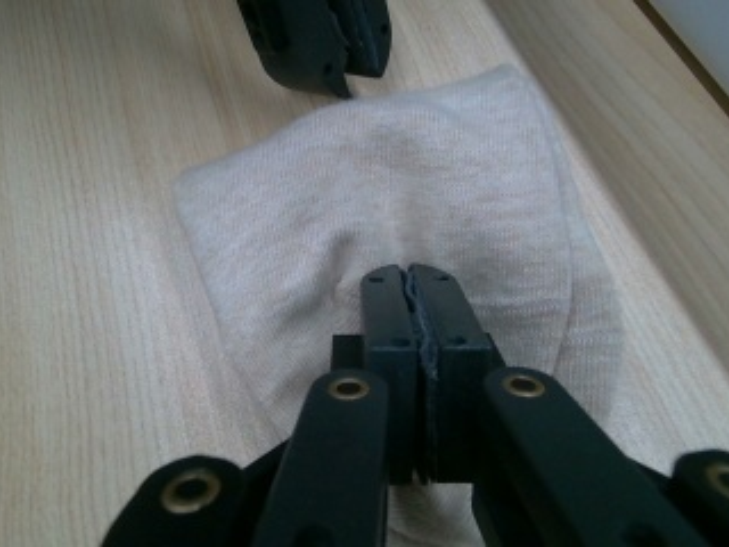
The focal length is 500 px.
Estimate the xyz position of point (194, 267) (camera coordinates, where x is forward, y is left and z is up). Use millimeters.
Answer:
(128, 44, 1)

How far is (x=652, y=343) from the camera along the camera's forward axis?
118 millimetres

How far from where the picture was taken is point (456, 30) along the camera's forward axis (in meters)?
0.157

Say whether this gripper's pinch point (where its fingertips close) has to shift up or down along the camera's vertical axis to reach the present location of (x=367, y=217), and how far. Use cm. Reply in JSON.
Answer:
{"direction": "up", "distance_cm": 1.7}

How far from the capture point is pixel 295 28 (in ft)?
0.379

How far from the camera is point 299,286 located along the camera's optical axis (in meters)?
0.094

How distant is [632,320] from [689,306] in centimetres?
1.5

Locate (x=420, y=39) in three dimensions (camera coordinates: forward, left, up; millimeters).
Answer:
(156, -18, 74)

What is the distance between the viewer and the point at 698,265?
0.125 m

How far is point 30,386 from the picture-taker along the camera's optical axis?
117 mm

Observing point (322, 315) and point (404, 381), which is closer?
point (404, 381)

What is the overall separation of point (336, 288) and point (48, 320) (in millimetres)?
79

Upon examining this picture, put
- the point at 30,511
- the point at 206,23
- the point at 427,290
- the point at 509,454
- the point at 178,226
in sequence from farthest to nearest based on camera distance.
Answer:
the point at 206,23, the point at 178,226, the point at 30,511, the point at 427,290, the point at 509,454

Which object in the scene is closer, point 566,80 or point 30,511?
point 30,511

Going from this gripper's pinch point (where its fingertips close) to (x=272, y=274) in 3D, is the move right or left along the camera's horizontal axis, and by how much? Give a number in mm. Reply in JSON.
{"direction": "left", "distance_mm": 26}

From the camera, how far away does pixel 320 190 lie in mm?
95

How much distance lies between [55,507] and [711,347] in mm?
154

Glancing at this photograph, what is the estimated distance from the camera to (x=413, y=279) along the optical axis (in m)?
0.086

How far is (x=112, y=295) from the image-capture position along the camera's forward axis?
12.5cm

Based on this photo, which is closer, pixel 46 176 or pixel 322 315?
pixel 322 315

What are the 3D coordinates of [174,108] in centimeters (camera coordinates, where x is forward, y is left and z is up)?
(14.7, 5.7, 4.9)

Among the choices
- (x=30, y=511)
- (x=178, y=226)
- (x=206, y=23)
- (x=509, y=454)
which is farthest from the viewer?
(x=206, y=23)

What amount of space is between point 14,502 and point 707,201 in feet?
0.602

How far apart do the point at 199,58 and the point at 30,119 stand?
0.175ft

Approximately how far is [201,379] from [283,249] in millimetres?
44

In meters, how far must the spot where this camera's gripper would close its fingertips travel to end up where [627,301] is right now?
0.058

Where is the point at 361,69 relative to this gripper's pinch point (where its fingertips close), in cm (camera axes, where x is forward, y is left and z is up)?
(2.6, 0.9, 6.3)
